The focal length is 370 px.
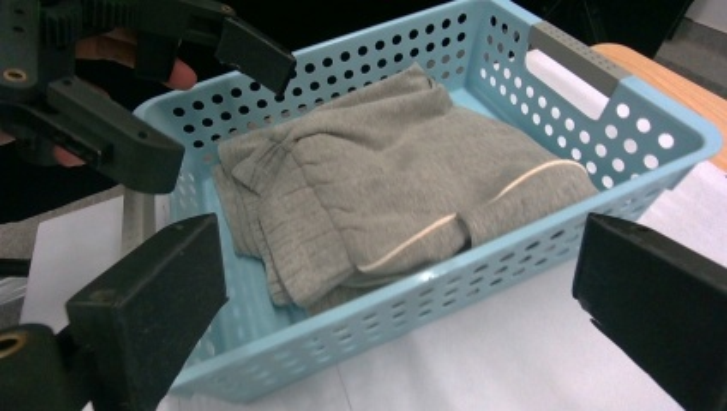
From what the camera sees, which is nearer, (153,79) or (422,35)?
(153,79)

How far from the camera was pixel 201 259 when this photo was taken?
0.238ft

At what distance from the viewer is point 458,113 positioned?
0.986 ft

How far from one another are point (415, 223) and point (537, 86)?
0.153 m

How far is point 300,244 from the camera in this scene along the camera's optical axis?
0.214 meters

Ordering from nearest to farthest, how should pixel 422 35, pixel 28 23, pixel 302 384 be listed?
pixel 28 23 < pixel 302 384 < pixel 422 35

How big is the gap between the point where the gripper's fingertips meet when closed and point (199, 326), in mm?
59

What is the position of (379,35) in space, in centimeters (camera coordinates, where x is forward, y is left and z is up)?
(28.7, -1.4, 13.3)

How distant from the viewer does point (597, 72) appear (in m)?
0.223

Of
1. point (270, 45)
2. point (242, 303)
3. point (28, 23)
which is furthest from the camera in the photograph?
point (242, 303)

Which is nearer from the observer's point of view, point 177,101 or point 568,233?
point 568,233

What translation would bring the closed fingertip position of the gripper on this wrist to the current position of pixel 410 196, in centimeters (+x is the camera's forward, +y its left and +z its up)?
(10.8, -2.0, 1.4)

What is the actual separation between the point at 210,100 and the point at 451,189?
0.187 m

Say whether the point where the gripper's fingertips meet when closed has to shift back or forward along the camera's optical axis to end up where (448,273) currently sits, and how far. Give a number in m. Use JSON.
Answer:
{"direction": "forward", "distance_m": 0.041}

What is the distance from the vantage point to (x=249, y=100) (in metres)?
0.285

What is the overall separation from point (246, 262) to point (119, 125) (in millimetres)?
162

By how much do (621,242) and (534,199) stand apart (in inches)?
3.92

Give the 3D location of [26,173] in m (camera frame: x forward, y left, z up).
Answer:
(0.939, 0.852, 0.083)

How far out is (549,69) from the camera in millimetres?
357

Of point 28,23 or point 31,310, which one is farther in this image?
point 31,310

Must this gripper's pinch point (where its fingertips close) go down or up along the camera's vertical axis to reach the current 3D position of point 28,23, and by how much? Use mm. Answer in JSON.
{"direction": "up", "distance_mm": 69}

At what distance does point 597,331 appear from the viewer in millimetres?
208

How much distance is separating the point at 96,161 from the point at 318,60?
199 millimetres

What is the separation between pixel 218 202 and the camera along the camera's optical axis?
301 mm

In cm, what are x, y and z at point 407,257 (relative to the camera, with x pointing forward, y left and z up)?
(17.8, -2.2, -2.5)

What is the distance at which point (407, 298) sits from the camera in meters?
0.174

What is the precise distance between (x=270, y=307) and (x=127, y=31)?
0.173 m
